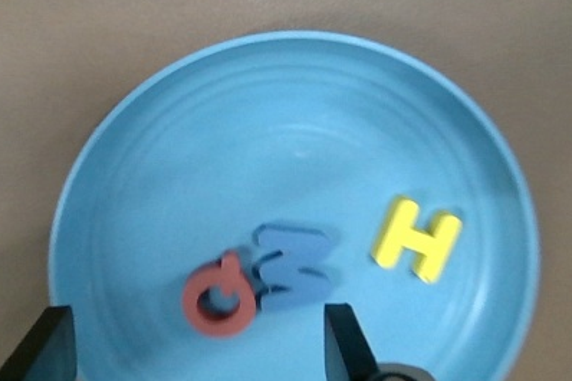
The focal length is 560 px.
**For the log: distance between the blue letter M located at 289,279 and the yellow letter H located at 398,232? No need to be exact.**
2 inches

